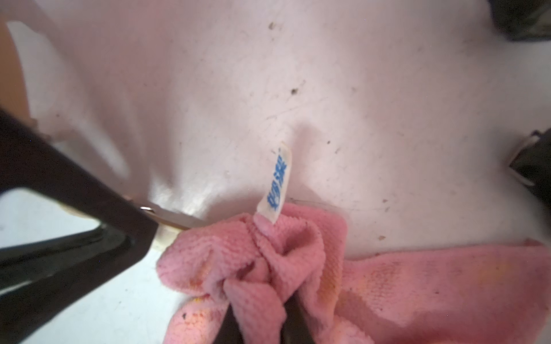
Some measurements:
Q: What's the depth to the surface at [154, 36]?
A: The camera is 9.1 centimeters from the surface at [154, 36].
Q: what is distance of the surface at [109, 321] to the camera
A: It's roughly 11.4 centimeters from the lens.
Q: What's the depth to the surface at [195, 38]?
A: Approximately 9.1 centimeters.
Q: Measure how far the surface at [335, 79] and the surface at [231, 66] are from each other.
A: Around 5.0 centimeters, point to point.
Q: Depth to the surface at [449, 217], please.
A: Approximately 10.3 centimeters.
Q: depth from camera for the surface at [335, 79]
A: Maybe 9.3 centimeters.
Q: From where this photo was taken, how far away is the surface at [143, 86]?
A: It's about 9.4 centimeters away.
